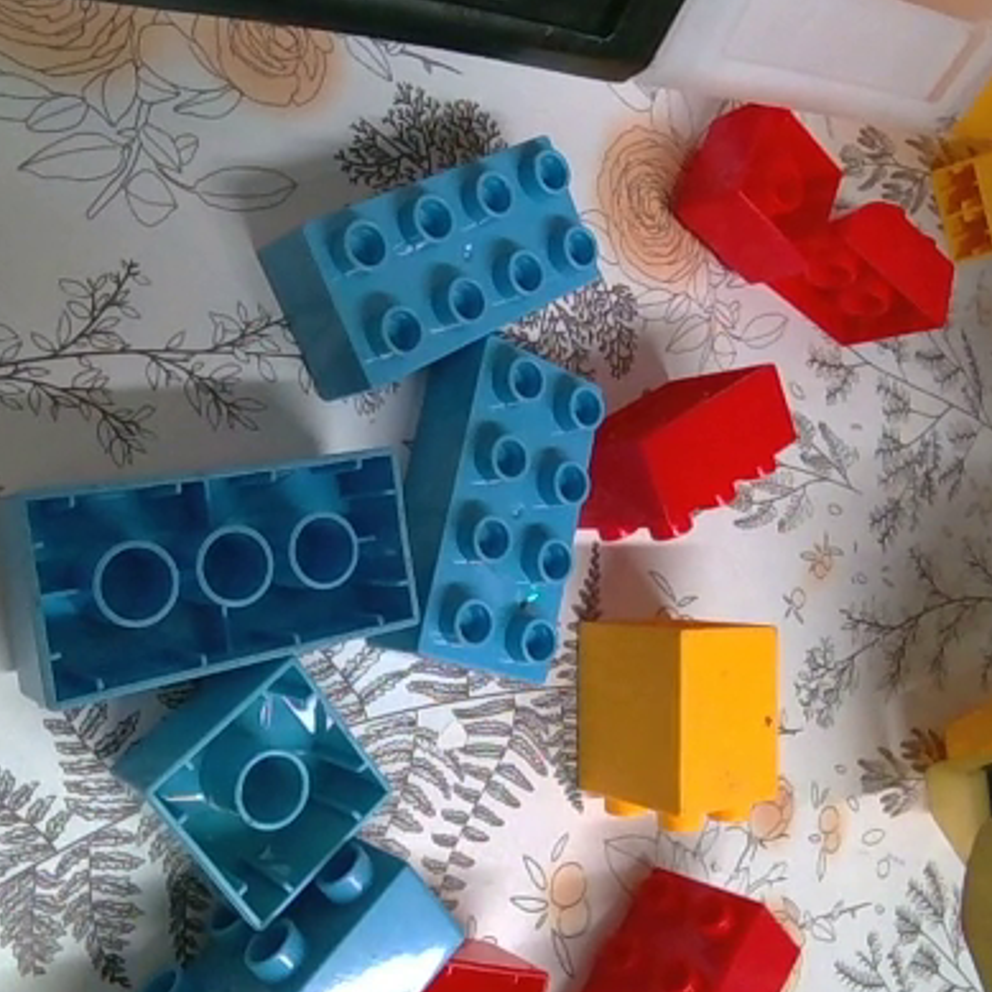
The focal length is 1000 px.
A bar sliding in from the left side of the image would reach which one last, the orange-yellow brick near x=679, y=694 or the long blue brick near x=388, y=281?
[A] the long blue brick
[B] the orange-yellow brick
B
If an outpainting tool extended the scene outward past the orange-yellow brick near x=679, y=694, away from the long blue brick near x=388, y=281, which border would grow, right or left?
[A] right
[B] left
A
